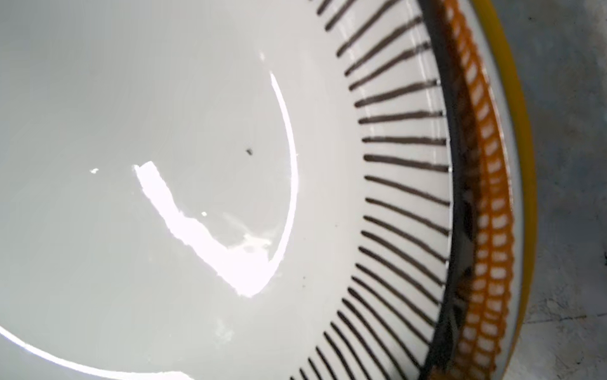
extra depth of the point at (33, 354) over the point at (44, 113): 2.0 centimetres
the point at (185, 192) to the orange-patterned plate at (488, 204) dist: 8.1 centimetres
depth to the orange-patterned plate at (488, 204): 7.7 centimetres
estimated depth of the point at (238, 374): 13.0 centimetres
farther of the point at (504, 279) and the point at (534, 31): The point at (534, 31)
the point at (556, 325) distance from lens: 12.2 centimetres
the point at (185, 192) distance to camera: 12.5 centimetres
